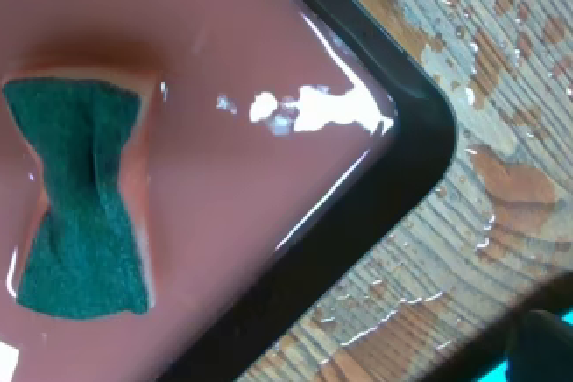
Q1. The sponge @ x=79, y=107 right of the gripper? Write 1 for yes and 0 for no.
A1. 0

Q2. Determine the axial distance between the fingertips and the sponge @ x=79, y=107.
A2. ~10.5 centimetres

